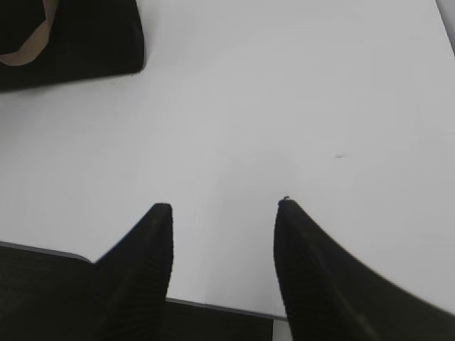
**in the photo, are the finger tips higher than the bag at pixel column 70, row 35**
No.

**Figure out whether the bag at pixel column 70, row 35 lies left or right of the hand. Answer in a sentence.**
To line up with the bag at pixel column 70, row 35, the gripper must shift left.

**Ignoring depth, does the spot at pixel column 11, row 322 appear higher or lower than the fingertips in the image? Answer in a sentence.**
The spot at pixel column 11, row 322 is lower in the image.

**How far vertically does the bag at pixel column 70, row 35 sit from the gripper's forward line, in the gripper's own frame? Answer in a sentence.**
The up/down move of the end effector in its own frame that lines it up with the bag at pixel column 70, row 35 is 3.7 cm up.

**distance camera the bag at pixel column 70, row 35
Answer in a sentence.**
The depth at the bag at pixel column 70, row 35 is 36.9 cm.

